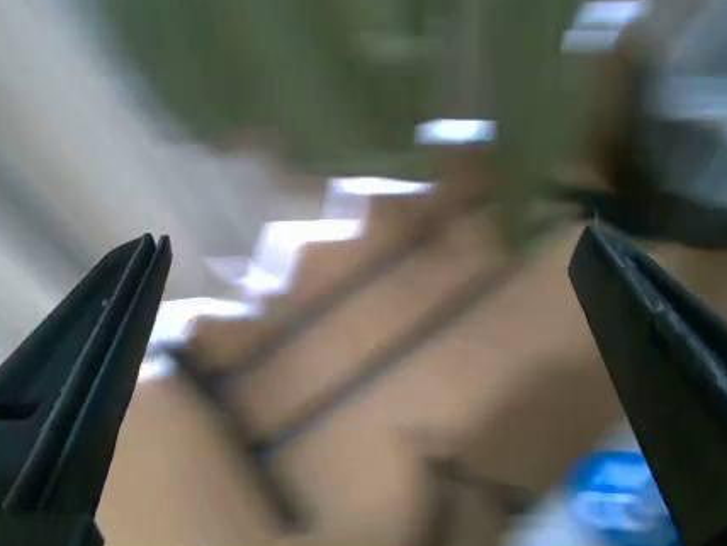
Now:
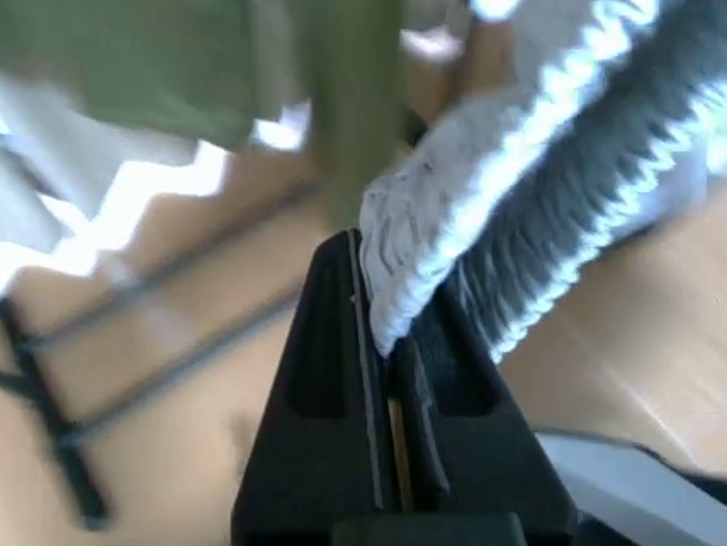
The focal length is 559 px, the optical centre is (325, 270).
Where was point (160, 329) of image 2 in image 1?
[324, 357]
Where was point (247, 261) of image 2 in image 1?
[393, 292]
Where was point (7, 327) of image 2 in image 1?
[193, 365]
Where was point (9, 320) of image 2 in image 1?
[193, 359]
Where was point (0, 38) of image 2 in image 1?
[224, 120]
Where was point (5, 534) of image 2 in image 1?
[213, 542]
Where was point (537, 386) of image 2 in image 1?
hidden
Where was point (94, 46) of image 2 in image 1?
[311, 115]
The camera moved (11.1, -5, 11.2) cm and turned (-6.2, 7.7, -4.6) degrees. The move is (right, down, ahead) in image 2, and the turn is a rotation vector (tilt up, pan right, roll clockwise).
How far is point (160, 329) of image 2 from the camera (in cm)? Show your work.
Match in image 1: (324, 357)
Lens distortion: small
With the camera's turn undone = (324, 357) rotated by (6.2, -7.7, 4.6) degrees = (244, 293)
Disparity in x = 244 − 160 = 84 px
Pixels from centre = 244 − 325 = -81 px
Depth = (focal length × move right − pixels from centre × move ahead) ÷ disparity = (559 × 11.1 − (-81) × 11.2) ÷ 84 = (6204.9 − (-907.2)) ÷ 84 = 7112.1 ÷ 84 = 84.7 cm
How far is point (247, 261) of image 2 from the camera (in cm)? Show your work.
Match in image 1: (393, 292)
Lens distortion: small
With the camera's turn undone = (393, 292) rotated by (6.2, -7.7, 4.6) degrees = (318, 234)
Disparity in x = 318 − 247 = 71 px
Pixels from centre = 318 − 325 = -7 px
Depth = (focal length × move right − pixels from centre × move ahead) ÷ disparity = (559 × 11.1 − (-7) × 11.2) ÷ 71 = (6204.9 − (-78.4)) ÷ 71 = 6283.3 ÷ 71 = 88.5 cm
